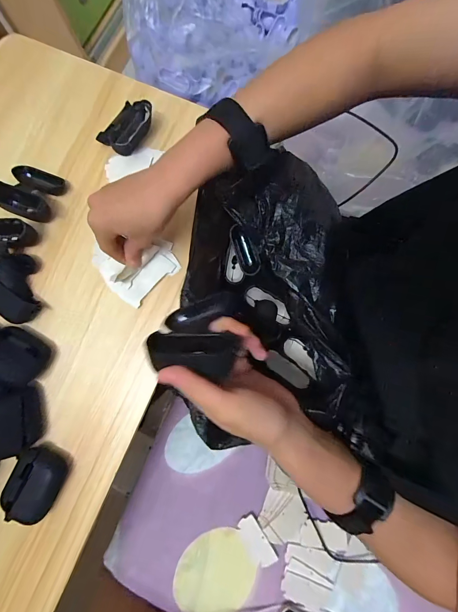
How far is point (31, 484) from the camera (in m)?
0.30
